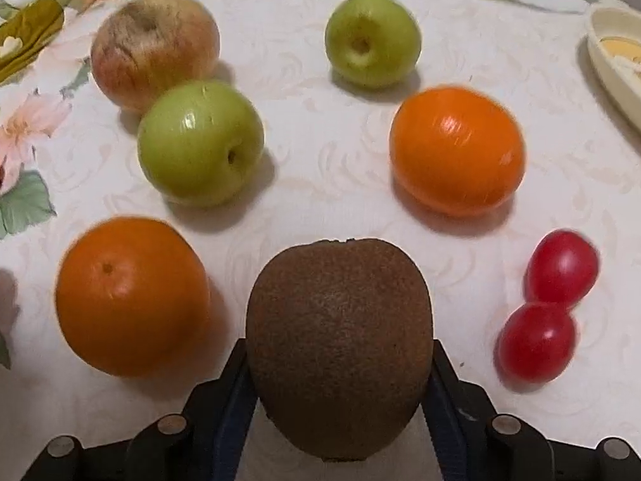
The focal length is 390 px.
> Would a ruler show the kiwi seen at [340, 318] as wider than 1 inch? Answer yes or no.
yes
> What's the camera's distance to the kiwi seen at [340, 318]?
The kiwi seen at [340, 318] is at a depth of 3.4 inches.
